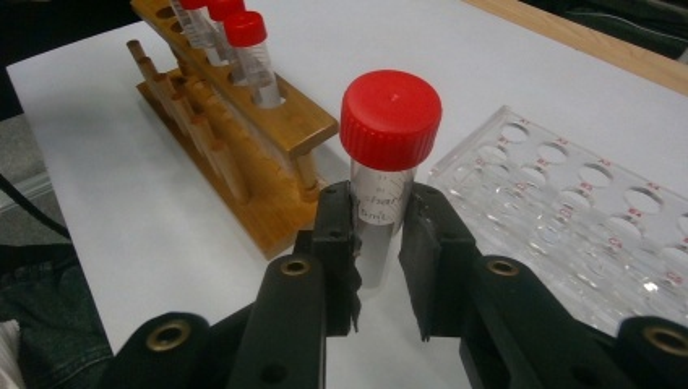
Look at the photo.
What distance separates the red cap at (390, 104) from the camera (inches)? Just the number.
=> 2.3
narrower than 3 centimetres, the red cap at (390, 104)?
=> Yes.
